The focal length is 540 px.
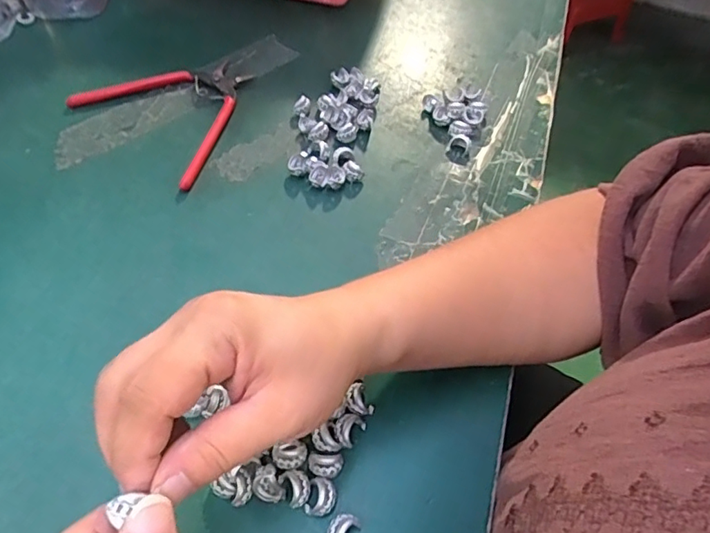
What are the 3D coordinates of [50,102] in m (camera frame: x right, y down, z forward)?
(-0.249, -0.134, 0.438)

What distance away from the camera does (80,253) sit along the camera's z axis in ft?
1.166

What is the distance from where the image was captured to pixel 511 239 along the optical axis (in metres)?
0.294

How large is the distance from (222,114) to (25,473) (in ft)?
0.944

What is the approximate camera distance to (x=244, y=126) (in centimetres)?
43.4

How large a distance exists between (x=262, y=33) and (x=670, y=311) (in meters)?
0.422

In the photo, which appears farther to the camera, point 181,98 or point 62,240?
point 181,98

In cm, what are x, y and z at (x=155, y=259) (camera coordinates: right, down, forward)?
(-13.3, -0.5, 35.6)

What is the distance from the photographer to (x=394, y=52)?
0.494 m

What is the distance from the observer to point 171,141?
1.380ft

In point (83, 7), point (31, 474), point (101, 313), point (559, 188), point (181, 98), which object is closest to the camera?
point (31, 474)

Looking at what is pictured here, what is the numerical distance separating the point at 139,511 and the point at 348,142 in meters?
0.316

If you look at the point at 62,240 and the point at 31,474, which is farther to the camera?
the point at 62,240

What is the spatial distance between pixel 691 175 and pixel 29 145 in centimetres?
44.7

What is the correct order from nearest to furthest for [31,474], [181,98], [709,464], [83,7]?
1. [709,464]
2. [31,474]
3. [181,98]
4. [83,7]

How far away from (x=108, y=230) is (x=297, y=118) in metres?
0.170

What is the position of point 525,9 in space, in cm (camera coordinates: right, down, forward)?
(17.8, -26.8, 55.9)

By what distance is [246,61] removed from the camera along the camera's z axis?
483 millimetres

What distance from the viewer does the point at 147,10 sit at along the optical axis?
523 mm

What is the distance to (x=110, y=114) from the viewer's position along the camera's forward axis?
1.427 feet

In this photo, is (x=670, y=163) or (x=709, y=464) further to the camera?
(x=670, y=163)

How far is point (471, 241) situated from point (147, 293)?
8.00 inches

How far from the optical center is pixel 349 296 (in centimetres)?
24.8
